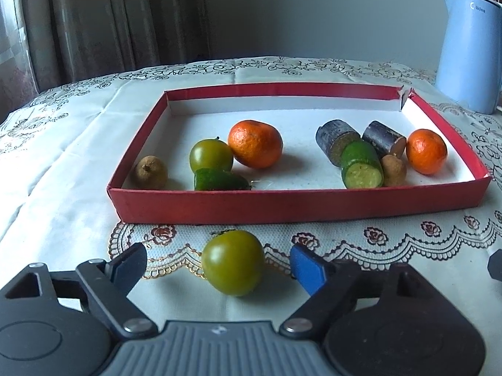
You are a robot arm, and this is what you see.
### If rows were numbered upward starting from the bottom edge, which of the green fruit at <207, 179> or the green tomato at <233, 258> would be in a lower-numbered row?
the green tomato

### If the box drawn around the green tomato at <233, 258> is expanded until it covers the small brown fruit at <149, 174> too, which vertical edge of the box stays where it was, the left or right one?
right

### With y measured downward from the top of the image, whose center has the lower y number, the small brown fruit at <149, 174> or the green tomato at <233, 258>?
the small brown fruit

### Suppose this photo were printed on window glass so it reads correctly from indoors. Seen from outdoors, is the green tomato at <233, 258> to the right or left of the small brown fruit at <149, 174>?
left

